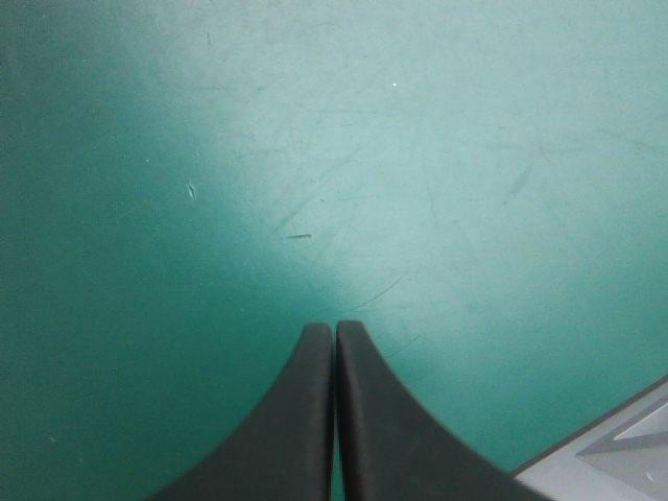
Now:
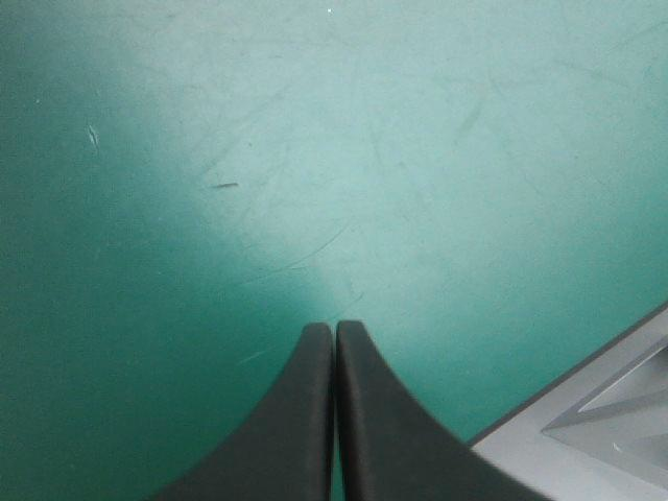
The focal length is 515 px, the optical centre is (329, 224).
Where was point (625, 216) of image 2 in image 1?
[661, 275]
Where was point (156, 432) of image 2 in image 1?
hidden
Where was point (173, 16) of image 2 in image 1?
[261, 89]
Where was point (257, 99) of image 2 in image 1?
[329, 161]
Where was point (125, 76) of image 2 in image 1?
[220, 140]
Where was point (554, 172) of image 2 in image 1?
[596, 233]
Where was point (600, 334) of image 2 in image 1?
[634, 383]
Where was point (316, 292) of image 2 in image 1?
[376, 333]
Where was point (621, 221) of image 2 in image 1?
[657, 280]
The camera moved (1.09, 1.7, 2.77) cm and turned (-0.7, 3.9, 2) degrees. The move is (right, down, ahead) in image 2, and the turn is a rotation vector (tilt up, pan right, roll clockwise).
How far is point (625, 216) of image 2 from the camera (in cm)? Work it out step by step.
In image 1: (661, 275)
Lens distortion: small
With the camera's turn undone = (661, 275) rotated by (0.7, -3.9, -2) degrees = (614, 256)
Disparity in y = 256 − 216 = 40 px
Pixels from centre = 256 − 224 = 32 px
Depth = (focal length × move down − pixels from centre × move ahead) / disparity = (515 × 1.7 − 32 × 2.77) / 40 = (875.5 − 88.64) / 40 = 786.86 / 40 = 19.7 cm
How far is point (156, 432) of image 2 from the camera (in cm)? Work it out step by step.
In image 1: hidden, so can't triangulate
Estimated depth ≈ 17.6 cm
